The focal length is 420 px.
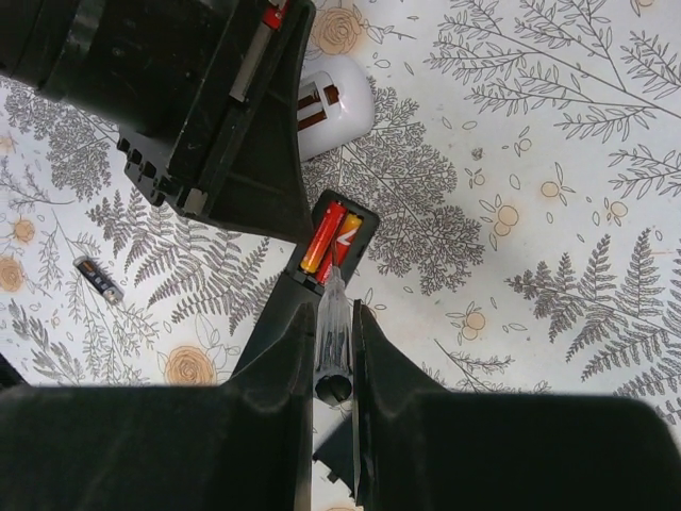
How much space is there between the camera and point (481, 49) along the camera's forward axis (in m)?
0.217

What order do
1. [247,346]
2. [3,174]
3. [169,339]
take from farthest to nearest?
1. [3,174]
2. [169,339]
3. [247,346]

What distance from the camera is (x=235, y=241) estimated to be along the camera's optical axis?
0.268 meters

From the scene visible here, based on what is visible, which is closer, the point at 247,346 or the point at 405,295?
the point at 405,295

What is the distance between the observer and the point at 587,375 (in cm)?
21.8

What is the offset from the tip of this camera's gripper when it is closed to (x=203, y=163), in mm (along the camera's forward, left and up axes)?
(8, 50, 56)

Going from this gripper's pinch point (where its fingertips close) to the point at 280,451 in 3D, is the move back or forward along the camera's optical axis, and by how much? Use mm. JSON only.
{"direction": "back", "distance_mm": 98}

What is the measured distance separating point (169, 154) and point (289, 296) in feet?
0.395

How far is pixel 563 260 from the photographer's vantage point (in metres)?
0.216

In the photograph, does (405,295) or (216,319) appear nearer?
(405,295)

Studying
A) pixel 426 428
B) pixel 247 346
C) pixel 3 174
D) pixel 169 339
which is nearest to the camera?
pixel 426 428

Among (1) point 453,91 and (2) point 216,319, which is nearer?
(1) point 453,91

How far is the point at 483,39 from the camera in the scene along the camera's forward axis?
0.216 metres

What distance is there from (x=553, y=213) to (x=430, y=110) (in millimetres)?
85

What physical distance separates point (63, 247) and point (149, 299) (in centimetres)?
8.3

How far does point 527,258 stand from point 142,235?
0.806ft

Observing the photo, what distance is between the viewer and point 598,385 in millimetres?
217

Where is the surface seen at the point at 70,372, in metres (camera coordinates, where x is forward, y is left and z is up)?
(0.317, 0.207, -0.086)

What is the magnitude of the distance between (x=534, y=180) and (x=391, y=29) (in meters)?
0.113

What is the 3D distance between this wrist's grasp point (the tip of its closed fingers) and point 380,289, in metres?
0.099

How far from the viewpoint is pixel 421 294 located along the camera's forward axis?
0.238 metres

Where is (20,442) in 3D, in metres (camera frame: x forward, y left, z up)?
(0.031, 0.024, -0.014)

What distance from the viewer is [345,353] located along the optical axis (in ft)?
0.403

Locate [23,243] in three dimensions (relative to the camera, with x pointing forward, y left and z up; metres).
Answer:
(0.318, 0.244, 0.013)

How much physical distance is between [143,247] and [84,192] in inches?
2.47

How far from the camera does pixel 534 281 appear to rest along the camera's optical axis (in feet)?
0.725

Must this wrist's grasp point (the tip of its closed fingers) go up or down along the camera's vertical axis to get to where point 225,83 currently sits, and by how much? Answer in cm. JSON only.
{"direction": "up", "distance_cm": 8.1}
